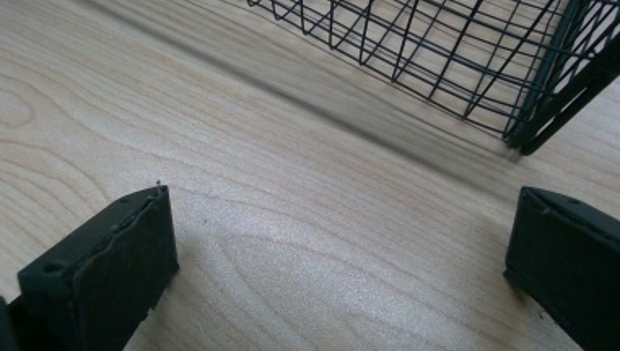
1. Judging by depth only, is pixel 244,299 nearer to the viewer than pixel 612,137?
Yes.
2. Along the camera's viewing axis, how much farther is pixel 259,138 than pixel 290,299? Report lengths in meters. No need to be exact. Just the number.
0.02
3. Tell me how far it is between pixel 370,177 and pixel 259,138. Report lengths in meters. No need to be exact. Just the number.
0.04
4. What's the depth of pixel 607,99 in this frame? Report lengths in meters. No need to be exact. Just the number.
0.12
